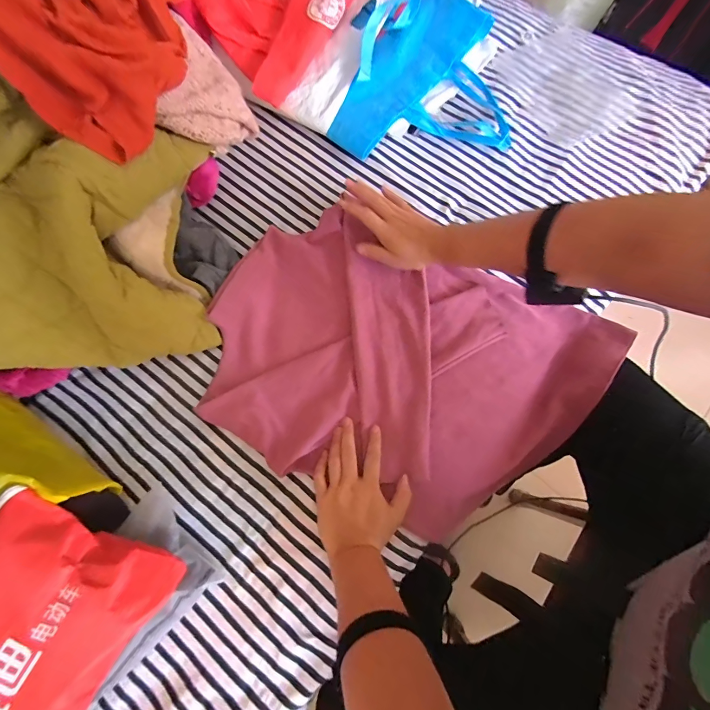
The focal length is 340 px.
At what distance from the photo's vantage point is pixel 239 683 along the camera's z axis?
409 mm

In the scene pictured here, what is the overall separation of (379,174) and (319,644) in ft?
2.329

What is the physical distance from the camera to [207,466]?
1.590 feet

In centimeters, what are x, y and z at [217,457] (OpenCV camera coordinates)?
(-19.7, 14.7, 48.8)

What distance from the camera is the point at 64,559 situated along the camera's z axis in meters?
0.350

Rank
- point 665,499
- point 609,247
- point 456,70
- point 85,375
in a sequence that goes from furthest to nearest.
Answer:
point 456,70, point 85,375, point 665,499, point 609,247

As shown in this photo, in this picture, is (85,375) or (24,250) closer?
(24,250)

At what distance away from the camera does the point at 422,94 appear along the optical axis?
2.015 ft

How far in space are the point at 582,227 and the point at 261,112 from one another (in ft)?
1.948

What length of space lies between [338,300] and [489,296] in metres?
0.240

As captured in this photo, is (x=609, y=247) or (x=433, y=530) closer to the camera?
(x=609, y=247)

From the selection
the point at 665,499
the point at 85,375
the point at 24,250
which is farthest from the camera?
the point at 85,375

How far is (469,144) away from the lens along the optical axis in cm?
61.5

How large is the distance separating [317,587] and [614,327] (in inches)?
22.16

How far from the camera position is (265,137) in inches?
24.68

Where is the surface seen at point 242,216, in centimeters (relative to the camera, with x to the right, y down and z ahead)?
(-19.5, -23.9, 59.2)

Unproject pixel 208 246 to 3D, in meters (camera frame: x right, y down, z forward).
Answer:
(-0.224, -0.166, 0.522)

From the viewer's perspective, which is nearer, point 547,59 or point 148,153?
point 148,153

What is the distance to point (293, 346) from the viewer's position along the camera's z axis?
1.717 feet

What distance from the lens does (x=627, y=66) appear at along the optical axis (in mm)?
675

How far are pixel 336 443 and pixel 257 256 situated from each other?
315 millimetres

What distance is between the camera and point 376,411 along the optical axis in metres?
0.497

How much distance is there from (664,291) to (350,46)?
2.107ft
